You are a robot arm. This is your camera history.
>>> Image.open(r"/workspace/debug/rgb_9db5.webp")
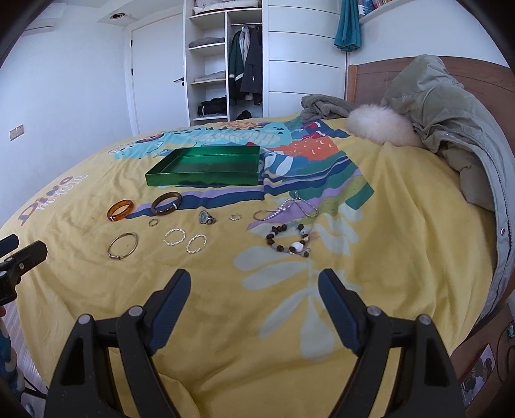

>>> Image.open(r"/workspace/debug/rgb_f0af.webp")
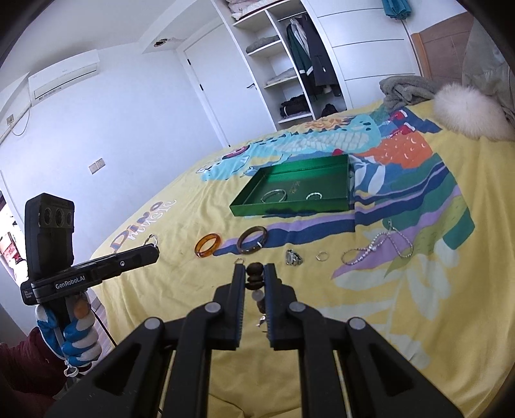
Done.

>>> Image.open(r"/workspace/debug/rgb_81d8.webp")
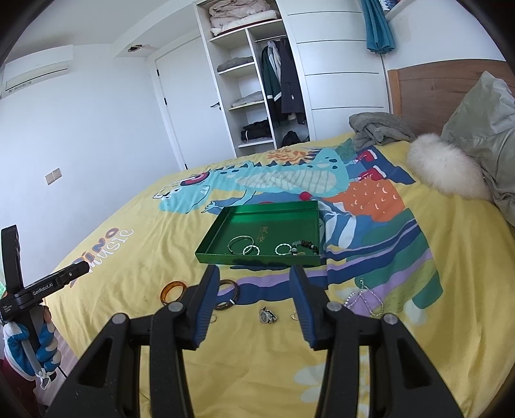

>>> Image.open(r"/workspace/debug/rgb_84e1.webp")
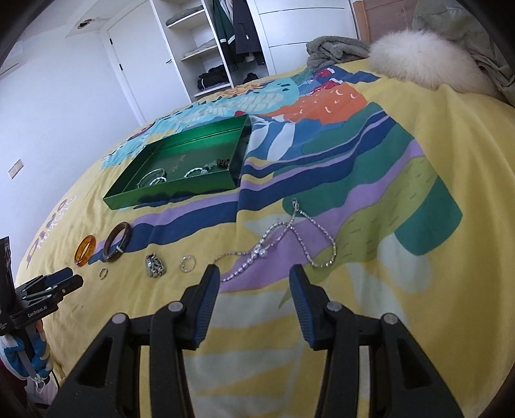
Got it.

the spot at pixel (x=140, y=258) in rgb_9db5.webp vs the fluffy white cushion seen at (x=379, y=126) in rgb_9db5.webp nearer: The spot at pixel (x=140, y=258) in rgb_9db5.webp.
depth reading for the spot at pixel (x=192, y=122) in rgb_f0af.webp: 235.7 cm.
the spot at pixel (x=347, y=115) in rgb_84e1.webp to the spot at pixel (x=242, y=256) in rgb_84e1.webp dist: 26.9 cm.
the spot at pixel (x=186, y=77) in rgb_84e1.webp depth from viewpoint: 131.9 cm.
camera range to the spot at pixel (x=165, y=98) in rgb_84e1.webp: 190.9 cm.
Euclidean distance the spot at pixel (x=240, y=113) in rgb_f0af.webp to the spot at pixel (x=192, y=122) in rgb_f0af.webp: 65.2 cm.
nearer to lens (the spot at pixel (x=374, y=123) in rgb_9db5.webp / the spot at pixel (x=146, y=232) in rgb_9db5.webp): The spot at pixel (x=146, y=232) in rgb_9db5.webp.
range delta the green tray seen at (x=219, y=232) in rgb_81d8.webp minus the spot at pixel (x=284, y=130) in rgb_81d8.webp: -123.2 cm.
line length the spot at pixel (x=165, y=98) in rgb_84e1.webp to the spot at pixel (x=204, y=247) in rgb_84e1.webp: 246.8 cm.
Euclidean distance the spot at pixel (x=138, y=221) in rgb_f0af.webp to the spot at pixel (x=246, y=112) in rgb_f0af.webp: 204.9 cm.
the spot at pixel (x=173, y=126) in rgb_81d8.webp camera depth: 237.8 cm.
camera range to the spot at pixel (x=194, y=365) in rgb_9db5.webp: 16.5 cm.
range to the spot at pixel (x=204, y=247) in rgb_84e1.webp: 21.7 cm.
